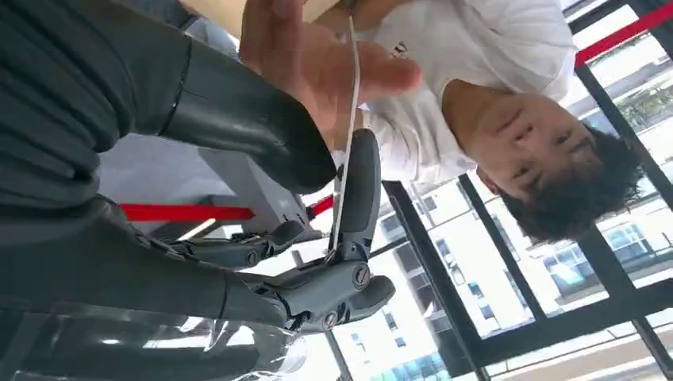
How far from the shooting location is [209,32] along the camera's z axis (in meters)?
1.382

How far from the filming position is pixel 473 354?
9.521 ft

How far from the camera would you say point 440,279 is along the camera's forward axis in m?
3.048

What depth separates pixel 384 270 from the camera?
11.853ft

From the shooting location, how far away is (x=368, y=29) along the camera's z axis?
687 mm

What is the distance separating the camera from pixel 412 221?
324.4 centimetres
